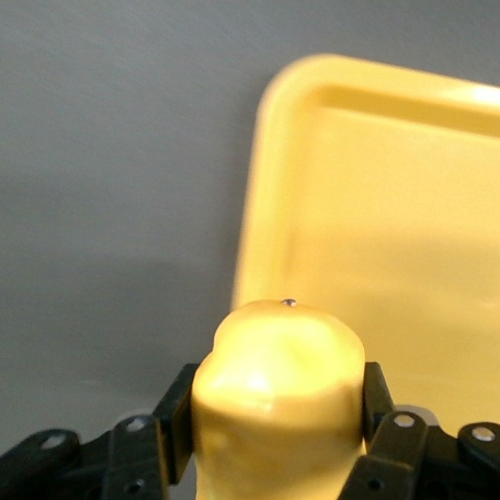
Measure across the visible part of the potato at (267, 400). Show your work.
Actual size ~ 5.4 cm
Edge pixels: (191, 400), (361, 400)
Apparent size = 361 - 191 = 170 px
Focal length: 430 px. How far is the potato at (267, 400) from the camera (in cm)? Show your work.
Distance from the camera = focal length * actual size / apparent size = 430 * 5.4 / 170 = 13.7 cm
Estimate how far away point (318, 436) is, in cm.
13.1
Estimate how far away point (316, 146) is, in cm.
25.7
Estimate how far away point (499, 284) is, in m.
0.281
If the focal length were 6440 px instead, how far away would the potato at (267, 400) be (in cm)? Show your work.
Distance from the camera = focal length * actual size / apparent size = 6440 * 5.4 / 170 = 204.6 cm
